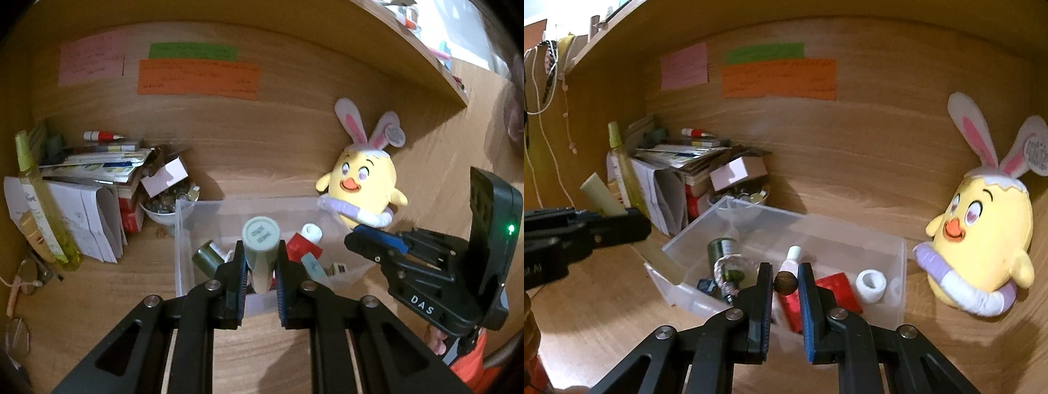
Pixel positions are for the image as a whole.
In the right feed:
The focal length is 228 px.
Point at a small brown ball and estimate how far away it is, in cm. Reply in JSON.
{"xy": [785, 282], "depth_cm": 11.8}
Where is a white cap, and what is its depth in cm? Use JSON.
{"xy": [793, 251], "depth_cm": 30.8}
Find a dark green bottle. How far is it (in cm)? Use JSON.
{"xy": [721, 252], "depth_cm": 26.6}
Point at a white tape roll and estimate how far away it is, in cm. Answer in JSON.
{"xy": [871, 283], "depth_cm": 25.8}
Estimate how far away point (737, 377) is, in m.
0.18
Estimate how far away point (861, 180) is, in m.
0.34
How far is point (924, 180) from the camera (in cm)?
29.6
